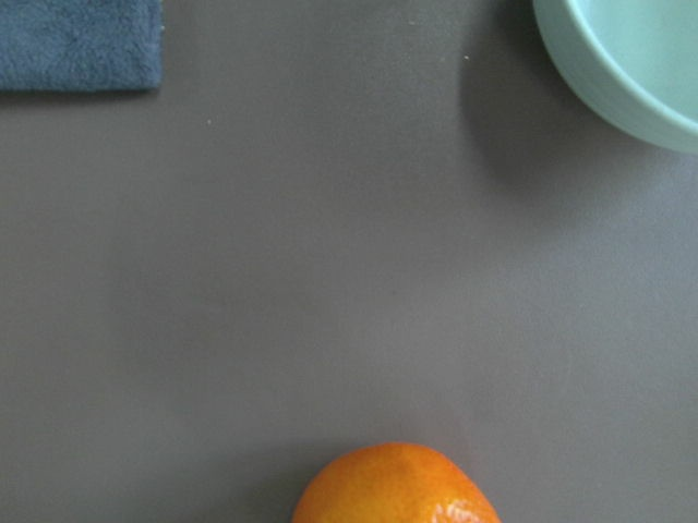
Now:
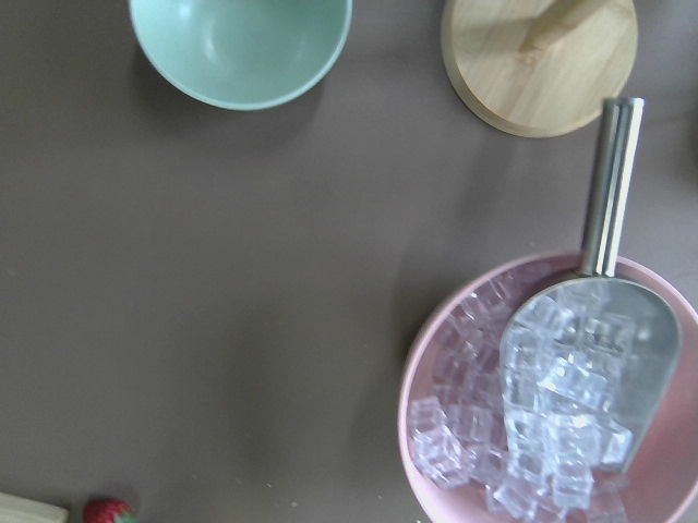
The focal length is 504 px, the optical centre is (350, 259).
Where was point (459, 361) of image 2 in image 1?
out of view
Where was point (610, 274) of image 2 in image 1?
out of view
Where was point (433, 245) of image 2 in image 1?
out of view
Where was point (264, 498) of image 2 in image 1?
out of view
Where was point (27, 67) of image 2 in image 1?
[290, 168]
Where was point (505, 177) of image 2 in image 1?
out of view
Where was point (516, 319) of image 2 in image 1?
out of view
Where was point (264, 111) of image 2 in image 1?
out of view
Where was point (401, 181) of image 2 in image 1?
out of view
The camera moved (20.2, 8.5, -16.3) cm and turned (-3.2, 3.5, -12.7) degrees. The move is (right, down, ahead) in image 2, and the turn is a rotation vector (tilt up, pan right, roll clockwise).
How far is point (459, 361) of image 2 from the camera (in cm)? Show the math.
Same point in image 1: out of view, so can't triangulate
Depth by eye: about 35.9 cm
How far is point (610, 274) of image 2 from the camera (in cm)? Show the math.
Same point in image 1: out of view, so can't triangulate
Depth by eye: about 27.3 cm
